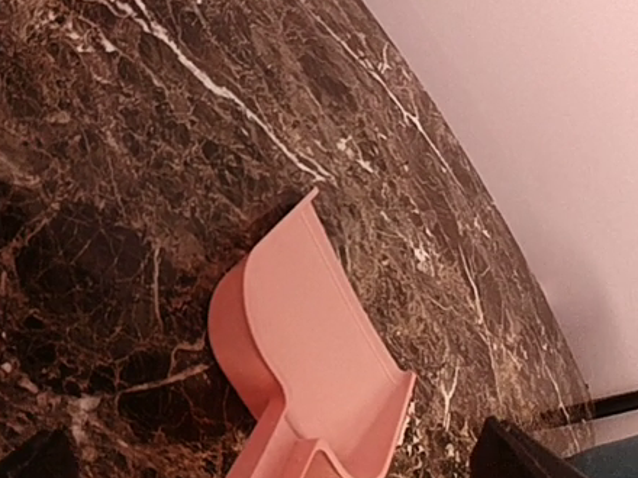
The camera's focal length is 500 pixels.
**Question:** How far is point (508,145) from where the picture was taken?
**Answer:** Somewhere near 23.9 inches.

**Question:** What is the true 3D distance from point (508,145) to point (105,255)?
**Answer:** Roughly 21.7 inches in a straight line.

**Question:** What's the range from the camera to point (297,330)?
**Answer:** It's roughly 10.3 inches from the lens.

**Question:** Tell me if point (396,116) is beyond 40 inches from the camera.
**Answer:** no

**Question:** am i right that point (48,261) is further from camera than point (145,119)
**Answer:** no

